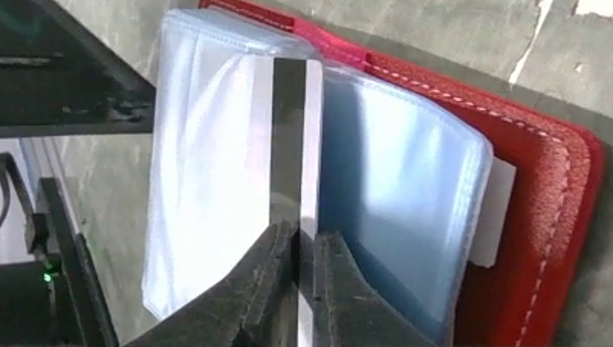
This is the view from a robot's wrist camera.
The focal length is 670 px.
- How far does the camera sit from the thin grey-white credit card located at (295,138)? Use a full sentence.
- The depth of the thin grey-white credit card located at (295,138) is 14.6 centimetres.
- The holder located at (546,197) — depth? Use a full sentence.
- The camera sees the holder located at (546,197) at a depth of 10.5 centimetres.
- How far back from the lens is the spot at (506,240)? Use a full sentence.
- Seen from the camera, the spot at (506,240) lies at a depth of 11.2 centimetres.
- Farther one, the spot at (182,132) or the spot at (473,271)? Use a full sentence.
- Out of the spot at (182,132) and the spot at (473,271), the one further from the camera is the spot at (182,132).
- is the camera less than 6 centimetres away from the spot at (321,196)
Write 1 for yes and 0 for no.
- 0
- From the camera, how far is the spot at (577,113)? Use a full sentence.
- The distance from the camera to the spot at (577,113) is 10.4 centimetres.
